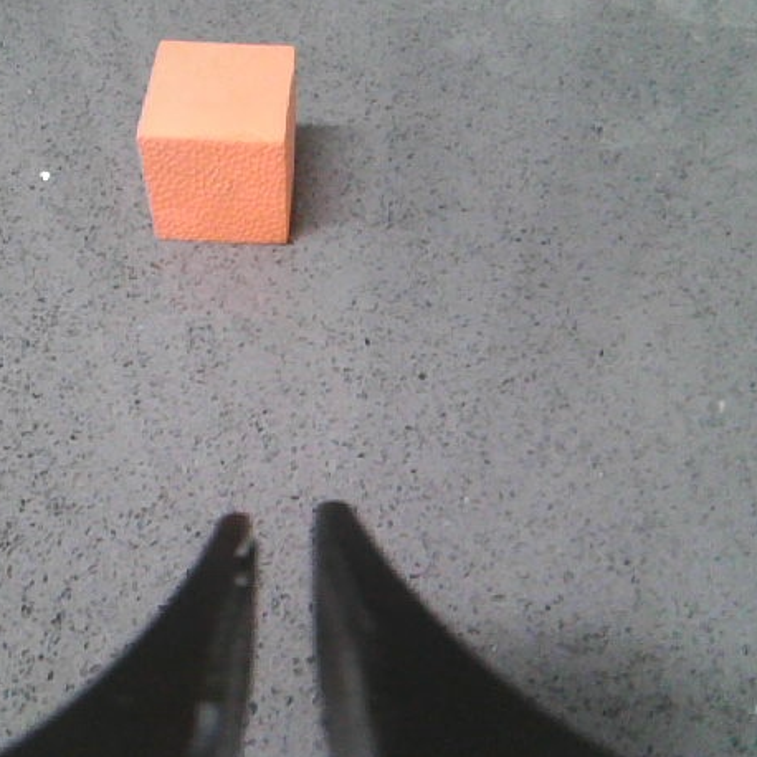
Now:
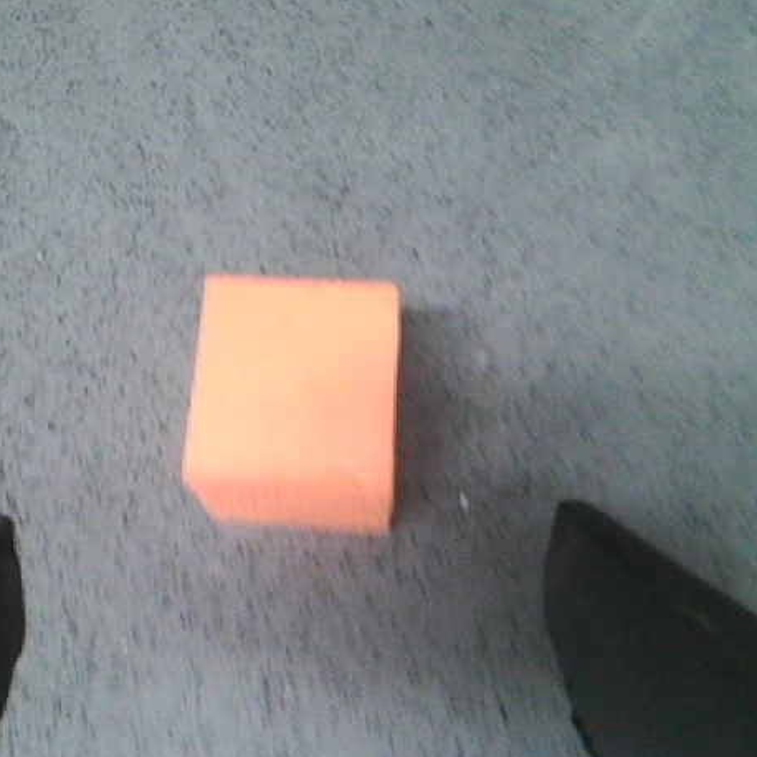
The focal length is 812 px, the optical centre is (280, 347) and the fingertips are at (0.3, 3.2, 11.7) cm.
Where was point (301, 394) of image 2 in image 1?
[223, 96]
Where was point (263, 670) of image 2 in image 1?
[189, 322]
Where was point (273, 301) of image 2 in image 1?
[207, 52]
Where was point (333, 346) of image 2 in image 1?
[247, 74]
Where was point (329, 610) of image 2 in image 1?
[241, 289]
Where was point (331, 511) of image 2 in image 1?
[244, 201]
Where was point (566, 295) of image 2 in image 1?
[423, 118]
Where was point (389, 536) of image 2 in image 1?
[288, 246]
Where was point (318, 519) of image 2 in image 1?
[234, 224]
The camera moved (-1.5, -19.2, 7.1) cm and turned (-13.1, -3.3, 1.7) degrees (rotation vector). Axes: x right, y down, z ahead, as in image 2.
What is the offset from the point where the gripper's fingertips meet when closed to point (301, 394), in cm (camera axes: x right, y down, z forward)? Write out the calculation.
In image 1: (223, 96)
Lens distortion: small
Without the rotation = (223, 96) rotated by (13.1, 3.3, -1.7) degrees = (255, -125)
Shift in y = -125 − 394 = -519 px
Pixels from centre = -125 − 347 = -472 px
Depth = (focal length × move down − pixels from centre × move ahead) / shift = (812 × (-19.2) − (-472) × 7.1) / (-519) = (-15590.4 − (-3351.2)) / (-519) = -12239.2 / (-519) = 23.6 cm
Right of the camera = (x − centre x) × depth / focal length = (301 − 280) × 23.6 / 812 = 0.6 cm
Down from the camera = (y − centre y) × depth / focal length = (394 − 347) × 23.6 / 812 = 1.4 cm
From the fingertips = (right, down, depth) − fingertips = (0.6, 1.4, 23.6) − (0.3, 3.2, 11.7) = (0.3, -1.8, 11.9) cm
If I closed now, would that point be between the fingertips? no
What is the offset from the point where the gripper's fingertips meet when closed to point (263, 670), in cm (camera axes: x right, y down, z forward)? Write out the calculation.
In image 1: (189, 322)
Lens distortion: small
Without the rotation = (189, 322) rotated by (13.1, 3.3, -1.7) degrees = (231, 134)
Shift in y = 134 − 670 = -536 px
Pixels from centre = 134 − 347 = -213 px
Depth = (focal length × move down − pixels from centre × move ahead) / shift = (812 × (-19.2) − (-213) × 7.1) / (-536) = (-15590.4 − (-1512.3)) / (-536) = -14078.1 / (-536) = 26.3 cm
Right of the camera = (x − centre x) × depth / focal length = (263 − 280) × 26.3 / 812 = -0.6 cm
Down from the camera = (y − centre y) × depth / focal length = (670 − 347) × 26.3 / 812 = 10.5 cm
From the fingertips = (right, down, depth) − fingertips = (-0.6, 10.5, 26.3) − (0.3, 3.2, 11.7) = (-0.9, 7.3, 14.6) cm
If I closed now, would that point be between the fingertips? no
